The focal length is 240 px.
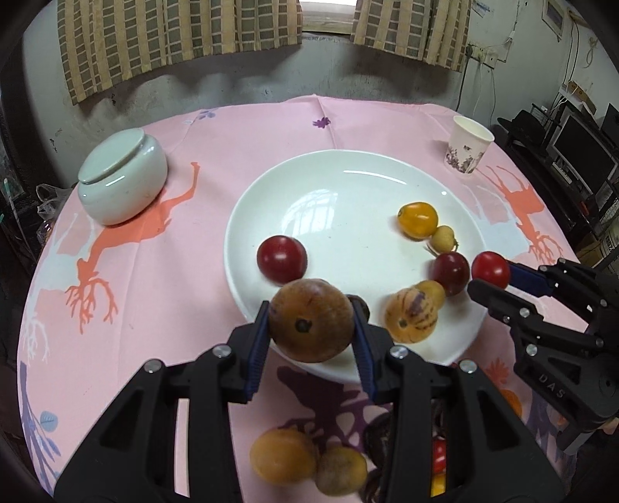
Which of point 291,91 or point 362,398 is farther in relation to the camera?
point 291,91

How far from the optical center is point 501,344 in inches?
6.69

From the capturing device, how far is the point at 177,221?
0.235m

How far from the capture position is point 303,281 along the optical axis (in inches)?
4.27

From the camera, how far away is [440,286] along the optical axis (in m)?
0.175

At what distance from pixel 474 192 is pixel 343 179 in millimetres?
210

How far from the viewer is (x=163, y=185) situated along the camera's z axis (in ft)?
0.902

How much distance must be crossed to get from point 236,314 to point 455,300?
0.652 feet

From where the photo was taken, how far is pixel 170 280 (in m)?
0.195

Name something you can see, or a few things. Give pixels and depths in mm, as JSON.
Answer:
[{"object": "white plate", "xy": [348, 186], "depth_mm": 269}, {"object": "pink floral tablecloth", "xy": [155, 271], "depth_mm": 200}, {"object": "lidded white ceramic jar", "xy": [122, 182], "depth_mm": 203}, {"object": "tomato", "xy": [490, 269], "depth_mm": 126}, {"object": "round brown fruit", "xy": [312, 320], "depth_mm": 94}, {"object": "paper cup", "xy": [467, 149], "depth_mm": 274}]

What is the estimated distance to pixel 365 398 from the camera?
5.89 inches

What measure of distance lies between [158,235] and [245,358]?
0.216 meters

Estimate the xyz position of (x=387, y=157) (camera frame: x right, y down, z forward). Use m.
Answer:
(0.098, -0.111, 0.273)

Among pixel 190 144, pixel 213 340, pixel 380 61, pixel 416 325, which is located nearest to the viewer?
pixel 416 325

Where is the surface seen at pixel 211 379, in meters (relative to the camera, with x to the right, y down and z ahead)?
(-0.030, 0.041, 0.059)

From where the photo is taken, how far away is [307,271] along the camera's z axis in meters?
0.210

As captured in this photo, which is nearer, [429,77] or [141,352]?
[141,352]

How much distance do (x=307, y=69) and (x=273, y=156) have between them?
0.667 meters
